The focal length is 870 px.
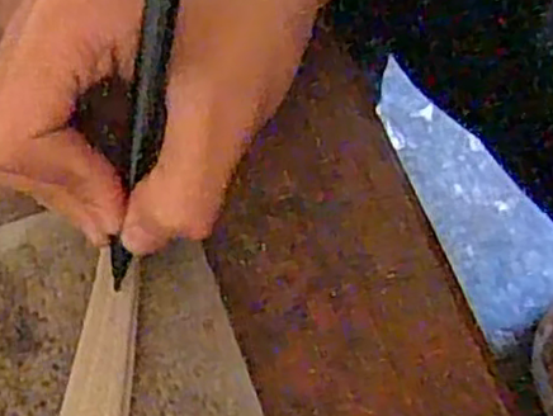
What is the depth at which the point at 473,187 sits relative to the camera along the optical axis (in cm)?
77.0

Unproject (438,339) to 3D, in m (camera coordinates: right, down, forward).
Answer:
(0.054, 0.044, 0.302)

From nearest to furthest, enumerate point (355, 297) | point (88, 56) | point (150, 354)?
1. point (88, 56)
2. point (150, 354)
3. point (355, 297)

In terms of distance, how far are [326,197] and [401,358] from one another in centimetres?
6.1

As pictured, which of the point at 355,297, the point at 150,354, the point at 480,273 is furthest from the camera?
the point at 480,273

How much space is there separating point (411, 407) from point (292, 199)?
0.08m

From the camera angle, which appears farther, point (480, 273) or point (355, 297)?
point (480, 273)

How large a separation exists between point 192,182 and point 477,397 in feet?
0.41

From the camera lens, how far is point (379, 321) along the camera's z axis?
0.30 m

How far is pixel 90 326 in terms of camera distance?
0.857ft

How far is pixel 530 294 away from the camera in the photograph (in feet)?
2.42

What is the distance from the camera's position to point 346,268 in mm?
306

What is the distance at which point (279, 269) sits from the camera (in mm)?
299

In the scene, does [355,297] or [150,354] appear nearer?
[150,354]

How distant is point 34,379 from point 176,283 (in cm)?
5.2

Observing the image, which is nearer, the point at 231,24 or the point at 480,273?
the point at 231,24

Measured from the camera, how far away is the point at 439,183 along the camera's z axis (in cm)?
76.7

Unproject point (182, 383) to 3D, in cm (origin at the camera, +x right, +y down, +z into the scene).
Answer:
(-2.9, 5.3, 26.6)

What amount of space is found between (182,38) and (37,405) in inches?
4.60

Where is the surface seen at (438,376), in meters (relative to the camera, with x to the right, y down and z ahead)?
(0.053, 0.055, 0.295)

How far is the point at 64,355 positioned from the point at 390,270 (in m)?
0.12

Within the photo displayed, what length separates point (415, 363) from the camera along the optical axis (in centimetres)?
29.6

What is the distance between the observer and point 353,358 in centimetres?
29.2
